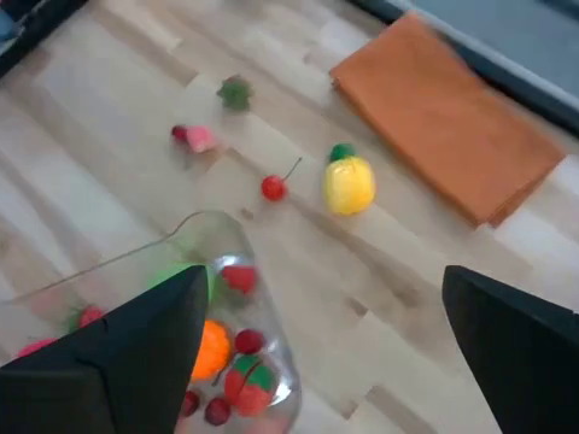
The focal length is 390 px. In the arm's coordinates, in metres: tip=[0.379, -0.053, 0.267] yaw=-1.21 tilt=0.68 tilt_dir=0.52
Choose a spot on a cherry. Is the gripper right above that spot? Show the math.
Cherry: at (249, 341)
Going straight down, the gripper lands at: (350, 326)
Offset right in the image ~ -0.090 m
Offset up in the image ~ -0.014 m
Image right, in the arm's axes = (cos(yaw), sin(yaw)) = (cos(-1.21), sin(-1.21)) = (0.353, -0.936)
Image up, in the arm's axes = (-sin(yaw), cos(yaw)) = (0.936, 0.353)
Move = offset right * image right + offset up * image up = -0.090 * (0.353, -0.936) + (-0.014) * (0.936, 0.353) = (-0.045, 0.079) m
Target = tip + move = (0.379, -0.053) + (-0.045, 0.079) = (0.334, 0.026) m
Distance to move = sqrt((-0.045)**2 + 0.079**2) = 0.091 m
Lined up (within 0.02 m)? 0.091 >= 0.02, so no
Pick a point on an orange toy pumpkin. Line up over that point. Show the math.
Orange toy pumpkin: at (214, 353)
Going straight down, the gripper lands at: (350, 326)
Offset right in the image ~ -0.115 m
Offset up in the image ~ -0.024 m
Image right, in the arm's axes = (cos(yaw), sin(yaw)) = (cos(-1.21), sin(-1.21)) = (0.353, -0.936)
Image up, in the arm's axes = (-sin(yaw), cos(yaw)) = (0.936, 0.353)
Move = offset right * image right + offset up * image up = -0.115 * (0.353, -0.936) + (-0.024) * (0.936, 0.353) = (-0.063, 0.099) m
Target = tip + move = (0.379, -0.053) + (-0.063, 0.099) = (0.316, 0.046) m
Distance to move = sqrt((-0.063)**2 + 0.099**2) = 0.117 m
Lined up before moving (within 0.02 m)? 0.117 >= 0.02, so no
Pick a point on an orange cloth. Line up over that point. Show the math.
Orange cloth: at (479, 152)
Going straight down, the gripper lands at: (350, 326)
Offset right in the image ~ 0.135 m
Offset up in the image ~ 0.169 m
Image right, in the arm's axes = (cos(yaw), sin(yaw)) = (cos(-1.21), sin(-1.21)) = (0.353, -0.936)
Image up, in the arm's axes = (-sin(yaw), cos(yaw)) = (0.936, 0.353)
Move = offset right * image right + offset up * image up = 0.135 * (0.353, -0.936) + 0.169 * (0.936, 0.353) = (0.206, -0.067) m
Target = tip + move = (0.379, -0.053) + (0.206, -0.067) = (0.585, -0.120) m
Distance to move = sqrt(0.206**2 + (-0.067)**2) = 0.217 m
Lined up before moving (within 0.02 m)? 0.217 >= 0.02, so no
